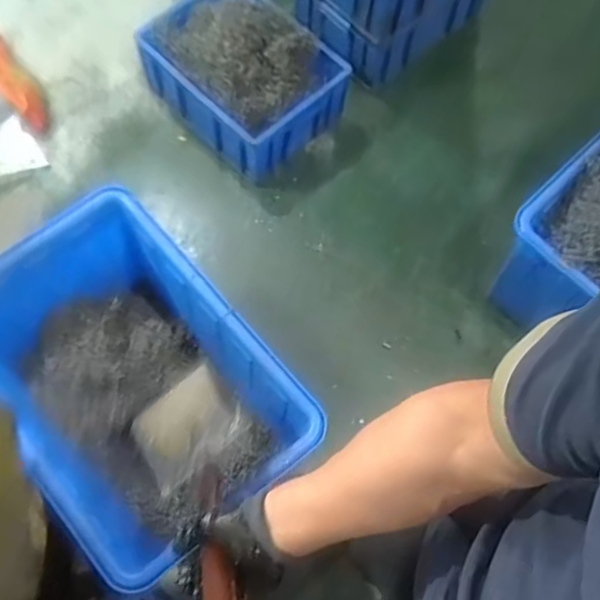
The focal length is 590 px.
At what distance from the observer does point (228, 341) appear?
1.144 meters

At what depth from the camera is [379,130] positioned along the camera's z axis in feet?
5.423

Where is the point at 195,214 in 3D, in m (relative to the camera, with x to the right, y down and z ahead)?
(-0.274, -0.219, 1.572)

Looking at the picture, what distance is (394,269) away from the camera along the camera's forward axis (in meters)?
1.616

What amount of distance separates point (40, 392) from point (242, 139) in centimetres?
77.3

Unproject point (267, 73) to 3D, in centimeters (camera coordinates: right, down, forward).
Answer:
(-8.2, -54.8, 152.2)

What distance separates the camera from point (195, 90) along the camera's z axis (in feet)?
4.975

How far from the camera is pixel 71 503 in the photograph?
1.023 meters

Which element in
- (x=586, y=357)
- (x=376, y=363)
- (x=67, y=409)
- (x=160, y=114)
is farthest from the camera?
(x=160, y=114)

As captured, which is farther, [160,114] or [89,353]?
[160,114]

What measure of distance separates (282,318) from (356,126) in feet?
1.820

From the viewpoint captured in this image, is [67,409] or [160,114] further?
[160,114]

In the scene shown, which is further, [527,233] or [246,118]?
[246,118]

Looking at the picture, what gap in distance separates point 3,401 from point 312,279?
0.784 meters

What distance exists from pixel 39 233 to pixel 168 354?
377 mm

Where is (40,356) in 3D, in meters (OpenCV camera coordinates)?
(-0.540, 0.118, 1.218)

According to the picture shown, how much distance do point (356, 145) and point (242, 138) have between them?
0.318 m

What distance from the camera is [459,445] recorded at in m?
0.413

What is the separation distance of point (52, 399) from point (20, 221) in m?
0.595

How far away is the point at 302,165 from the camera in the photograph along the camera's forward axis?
1.620 metres

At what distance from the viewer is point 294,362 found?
4.787 feet

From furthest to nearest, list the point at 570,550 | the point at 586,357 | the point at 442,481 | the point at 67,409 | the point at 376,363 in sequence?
the point at 376,363 > the point at 67,409 > the point at 442,481 > the point at 570,550 > the point at 586,357

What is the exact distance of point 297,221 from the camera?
1.610 m
